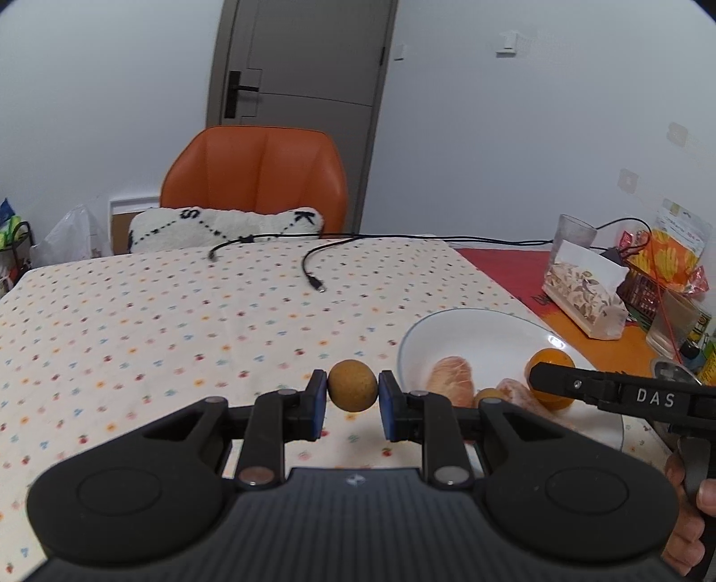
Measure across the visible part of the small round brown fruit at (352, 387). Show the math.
Real size ≈ 2.5 cm
Endpoints: (352, 359), (352, 412)
Size in the image = 412 − 359 = 53 px
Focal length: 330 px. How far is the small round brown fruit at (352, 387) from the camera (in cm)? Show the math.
Distance from the camera = focal length × real size ÷ size in the image = 330 × 2.5 ÷ 53 = 15.6 cm
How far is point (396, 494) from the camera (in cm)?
5.5
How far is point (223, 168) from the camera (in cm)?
75.1
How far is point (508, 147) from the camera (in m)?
0.922
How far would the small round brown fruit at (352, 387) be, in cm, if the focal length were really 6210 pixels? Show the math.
Distance from the camera = focal length × real size ÷ size in the image = 6210 × 2.5 ÷ 53 = 292.9 cm
